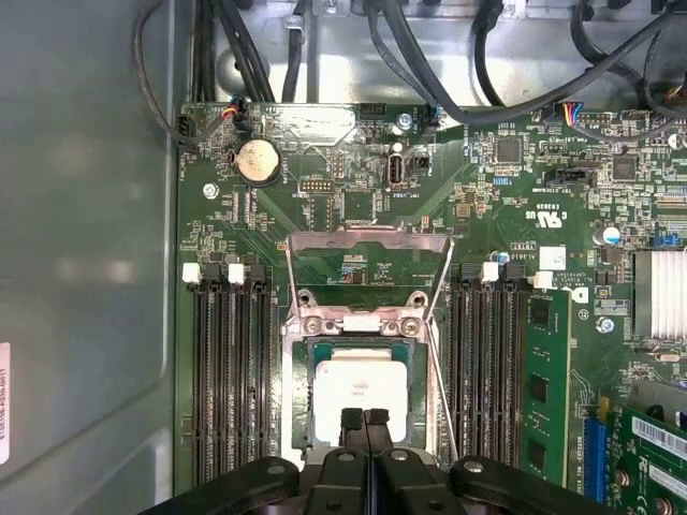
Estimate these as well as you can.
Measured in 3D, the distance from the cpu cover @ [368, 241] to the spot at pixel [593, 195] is 114 millimeters.
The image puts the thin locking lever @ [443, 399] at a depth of 204 millimeters.
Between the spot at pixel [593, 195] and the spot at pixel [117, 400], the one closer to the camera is the spot at pixel [117, 400].
